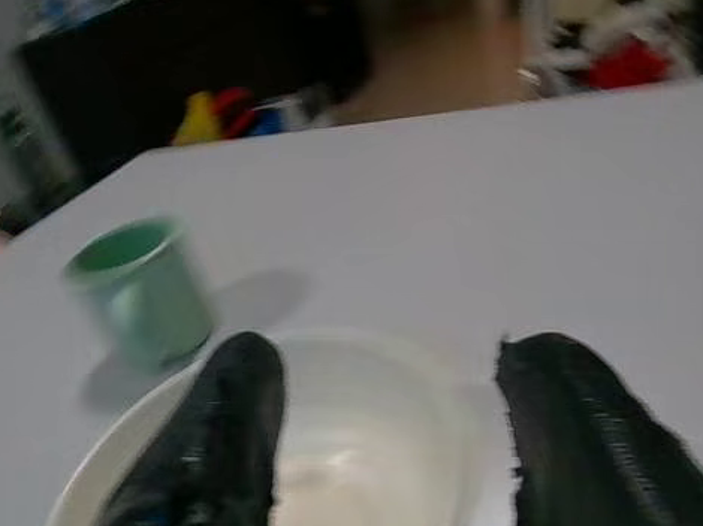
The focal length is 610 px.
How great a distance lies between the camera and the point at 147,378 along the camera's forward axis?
1.287 feet

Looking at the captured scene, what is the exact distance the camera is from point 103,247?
0.42 meters

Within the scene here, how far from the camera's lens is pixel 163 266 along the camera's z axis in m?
0.39

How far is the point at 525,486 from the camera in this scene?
3.24 inches

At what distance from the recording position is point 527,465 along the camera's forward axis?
8.3 cm

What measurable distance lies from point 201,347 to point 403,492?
21.3 centimetres

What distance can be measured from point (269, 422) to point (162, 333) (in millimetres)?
324

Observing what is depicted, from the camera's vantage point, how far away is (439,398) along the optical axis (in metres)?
0.24

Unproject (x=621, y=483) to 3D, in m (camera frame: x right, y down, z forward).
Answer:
(0.029, 0.023, 0.063)

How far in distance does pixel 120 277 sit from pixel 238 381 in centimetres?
31.0

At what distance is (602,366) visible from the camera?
82 mm

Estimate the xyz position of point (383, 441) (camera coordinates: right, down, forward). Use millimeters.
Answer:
(14, 79, 262)

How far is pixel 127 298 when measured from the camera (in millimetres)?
367

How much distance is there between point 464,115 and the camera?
0.71 metres

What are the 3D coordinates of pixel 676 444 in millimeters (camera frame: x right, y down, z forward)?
(37, 21, 67)
